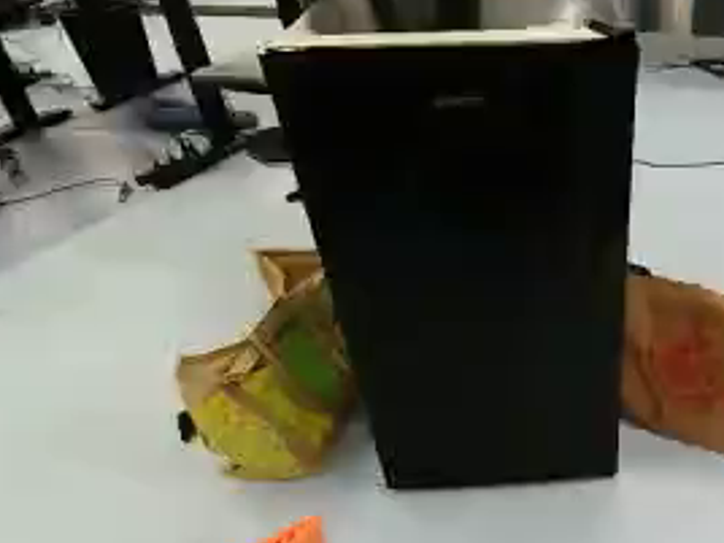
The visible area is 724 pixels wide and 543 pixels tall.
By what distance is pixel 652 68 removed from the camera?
11.536 feet

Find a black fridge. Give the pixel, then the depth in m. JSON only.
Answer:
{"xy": [466, 257], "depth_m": 0.979}

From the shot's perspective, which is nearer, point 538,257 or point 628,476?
point 538,257

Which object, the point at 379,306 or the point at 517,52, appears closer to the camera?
the point at 517,52

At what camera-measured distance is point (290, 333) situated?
1.429 meters

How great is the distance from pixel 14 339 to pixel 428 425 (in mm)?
1339

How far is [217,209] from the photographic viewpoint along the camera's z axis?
2.619 m

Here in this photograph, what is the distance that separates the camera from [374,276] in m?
1.029

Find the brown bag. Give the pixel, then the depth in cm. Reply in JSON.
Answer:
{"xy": [706, 368], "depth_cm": 115.0}

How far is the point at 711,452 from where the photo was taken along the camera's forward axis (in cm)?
114.7

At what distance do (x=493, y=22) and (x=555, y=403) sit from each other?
1.967ft

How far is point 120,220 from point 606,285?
206.0cm

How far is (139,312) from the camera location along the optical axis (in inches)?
81.36

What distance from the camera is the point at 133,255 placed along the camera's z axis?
239.2cm

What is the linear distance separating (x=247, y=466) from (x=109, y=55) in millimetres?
3165

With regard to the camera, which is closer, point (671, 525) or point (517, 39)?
point (517, 39)

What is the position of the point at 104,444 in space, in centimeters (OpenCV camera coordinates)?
(-53.7, 38.6, 159.1)

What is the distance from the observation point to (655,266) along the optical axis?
5.941 feet

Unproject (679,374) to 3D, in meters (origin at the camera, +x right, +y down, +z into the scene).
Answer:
(0.624, 0.194, 1.185)
